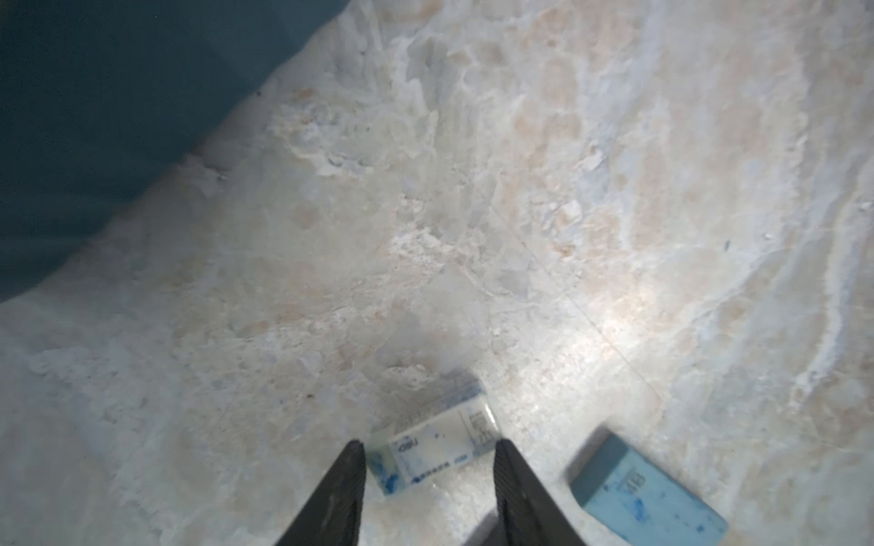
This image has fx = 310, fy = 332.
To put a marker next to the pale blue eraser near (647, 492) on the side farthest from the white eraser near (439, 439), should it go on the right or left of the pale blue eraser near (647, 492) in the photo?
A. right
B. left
A.
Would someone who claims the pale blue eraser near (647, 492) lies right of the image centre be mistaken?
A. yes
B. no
B.
